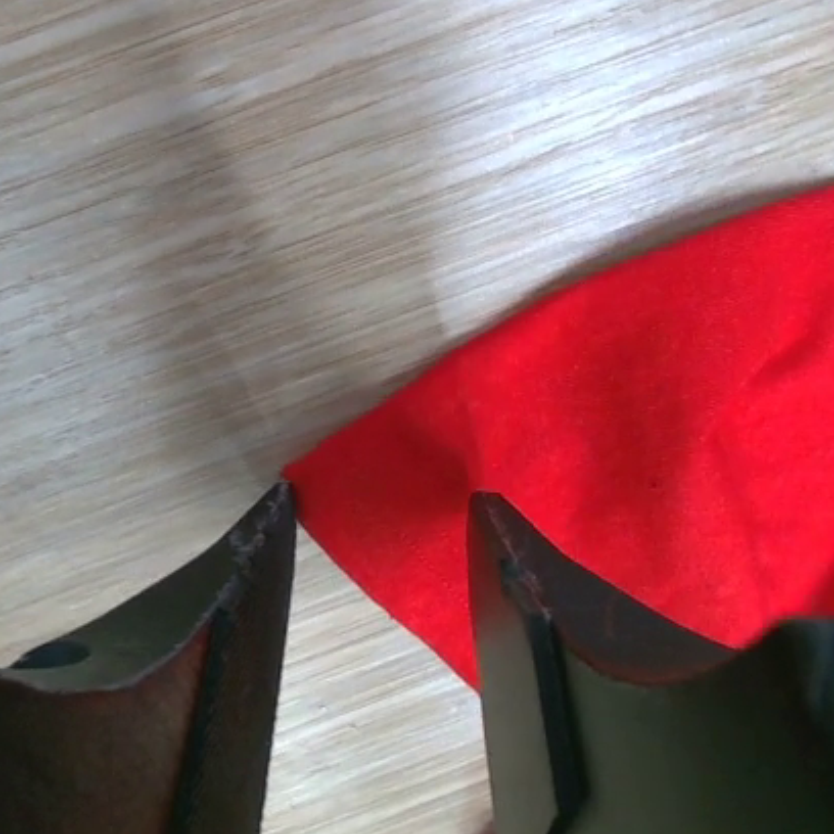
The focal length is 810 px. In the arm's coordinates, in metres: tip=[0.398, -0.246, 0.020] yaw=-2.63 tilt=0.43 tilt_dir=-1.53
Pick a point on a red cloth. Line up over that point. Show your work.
Red cloth: pixel (785, 413)
Going straight down, the gripper lands at: (382, 489)
Offset right in the picture ≈ 0.084 m
Offset up in the picture ≈ 0.008 m
Picture right, in the arm's axes = (cos(yaw), sin(yaw)) = (cos(-2.63), sin(-2.63)) = (-0.872, -0.490)
Picture up, in the arm's axes = (-sin(yaw), cos(yaw)) = (0.490, -0.872)
Move = offset right * picture right + offset up * picture up = 0.084 * (-0.872, -0.490) + 0.008 * (0.490, -0.872) = (-0.069, -0.048) m
Target = tip + move = (0.398, -0.246) + (-0.069, -0.048) = (0.329, -0.294) m
Distance to move = sqrt((-0.069)^2 + (-0.048)^2) = 0.084 m
Lined up to begin with (within 0.02 m)? 0.084 >= 0.02, so no
